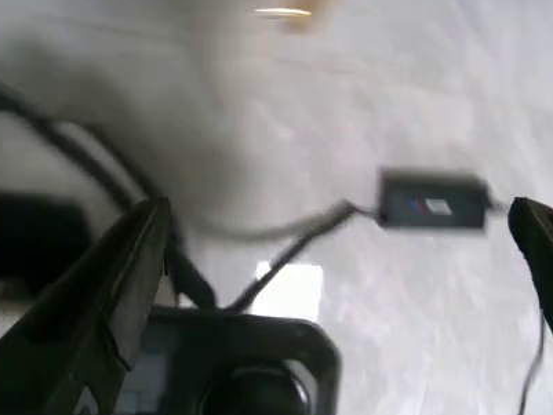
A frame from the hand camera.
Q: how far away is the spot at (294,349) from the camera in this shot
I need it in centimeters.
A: 38.1 cm
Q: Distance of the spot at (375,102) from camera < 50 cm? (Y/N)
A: N
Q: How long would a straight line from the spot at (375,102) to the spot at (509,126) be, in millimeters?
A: 289 mm
